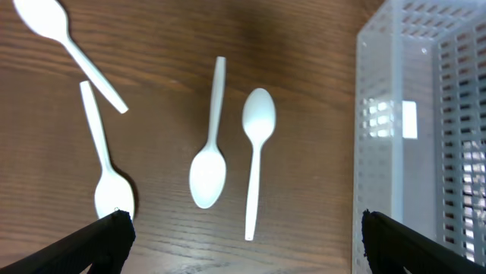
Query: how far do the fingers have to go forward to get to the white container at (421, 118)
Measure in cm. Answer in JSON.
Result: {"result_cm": 21.2}
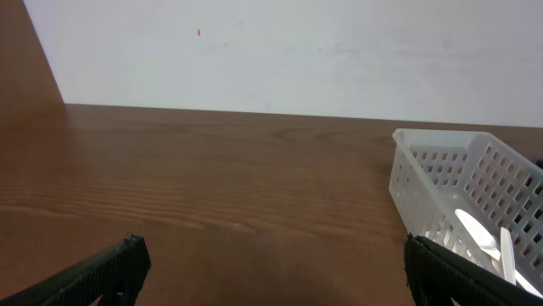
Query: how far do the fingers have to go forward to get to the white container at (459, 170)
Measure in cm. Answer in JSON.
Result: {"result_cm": 26.3}
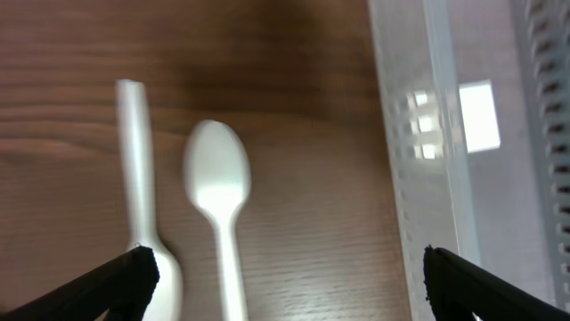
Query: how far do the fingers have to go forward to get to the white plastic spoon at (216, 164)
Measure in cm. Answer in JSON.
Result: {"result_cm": 9.7}
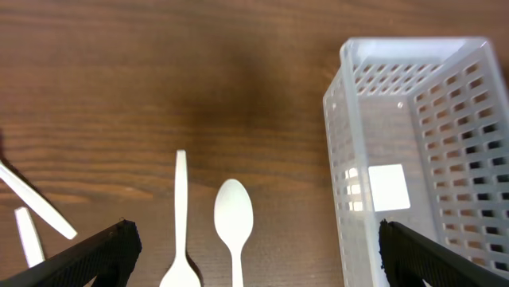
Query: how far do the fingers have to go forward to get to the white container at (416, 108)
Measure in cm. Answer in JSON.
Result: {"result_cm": 21.0}
